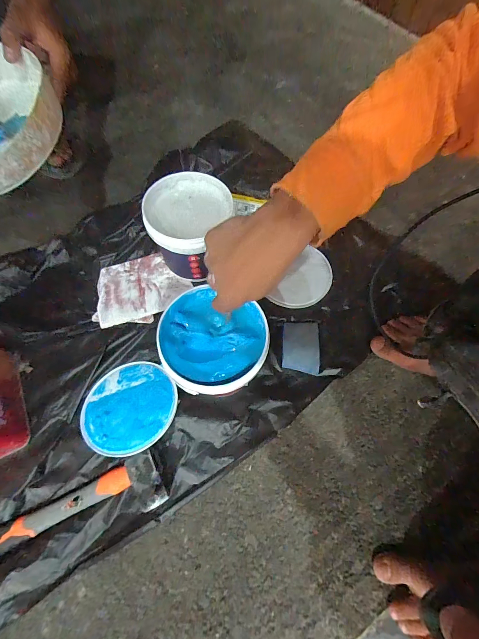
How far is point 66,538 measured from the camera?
1.241 feet

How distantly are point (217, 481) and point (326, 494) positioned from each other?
0.158m

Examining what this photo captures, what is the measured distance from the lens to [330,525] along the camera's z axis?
0.403 metres

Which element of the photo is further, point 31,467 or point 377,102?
point 31,467

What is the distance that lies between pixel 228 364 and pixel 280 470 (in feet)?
0.605

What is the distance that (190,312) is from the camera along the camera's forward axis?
0.412 meters

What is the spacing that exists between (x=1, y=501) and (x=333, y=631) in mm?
470

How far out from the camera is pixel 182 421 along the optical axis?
437mm

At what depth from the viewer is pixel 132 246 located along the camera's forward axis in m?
0.577

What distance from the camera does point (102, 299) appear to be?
0.524 m

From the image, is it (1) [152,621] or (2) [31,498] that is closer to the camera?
(1) [152,621]

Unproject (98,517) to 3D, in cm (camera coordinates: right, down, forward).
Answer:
(-19.2, 26.8, 39.4)

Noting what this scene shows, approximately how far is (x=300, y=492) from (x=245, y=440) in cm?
10.6

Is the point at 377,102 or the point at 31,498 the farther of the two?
the point at 31,498

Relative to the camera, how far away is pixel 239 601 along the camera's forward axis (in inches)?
14.59

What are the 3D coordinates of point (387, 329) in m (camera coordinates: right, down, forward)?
(0.254, 0.017, 0.496)

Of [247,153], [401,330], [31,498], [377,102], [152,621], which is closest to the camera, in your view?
[377,102]

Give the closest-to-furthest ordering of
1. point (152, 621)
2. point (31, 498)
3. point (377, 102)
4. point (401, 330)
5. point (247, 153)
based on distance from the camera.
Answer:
point (377, 102) → point (152, 621) → point (31, 498) → point (401, 330) → point (247, 153)

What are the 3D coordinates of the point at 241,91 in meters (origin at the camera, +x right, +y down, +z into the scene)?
(0.005, -0.638, 0.810)

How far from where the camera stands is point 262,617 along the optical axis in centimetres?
36.5

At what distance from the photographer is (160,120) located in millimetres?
838

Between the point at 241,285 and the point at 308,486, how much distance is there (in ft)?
1.057

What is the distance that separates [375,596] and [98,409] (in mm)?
448
